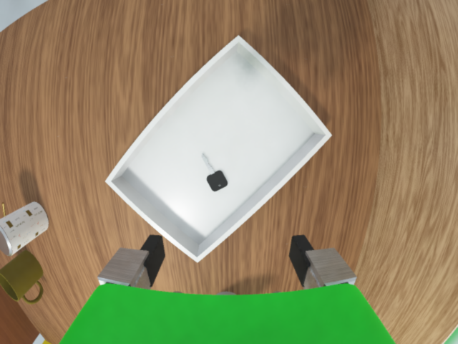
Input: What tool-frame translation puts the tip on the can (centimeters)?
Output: Left 36.6 cm, down 8.0 cm, forward 10.3 cm
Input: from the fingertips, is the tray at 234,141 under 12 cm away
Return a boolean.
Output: False
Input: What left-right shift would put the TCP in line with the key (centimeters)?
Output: Left 1.7 cm
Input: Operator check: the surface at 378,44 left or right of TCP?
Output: Right
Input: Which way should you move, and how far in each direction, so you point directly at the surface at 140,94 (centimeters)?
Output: Left 12.6 cm, up 11.7 cm
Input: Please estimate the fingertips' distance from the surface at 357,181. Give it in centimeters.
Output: 29.9 cm
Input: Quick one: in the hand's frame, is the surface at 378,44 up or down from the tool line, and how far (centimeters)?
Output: Up 23.1 cm
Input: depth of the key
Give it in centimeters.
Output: 29.3 cm
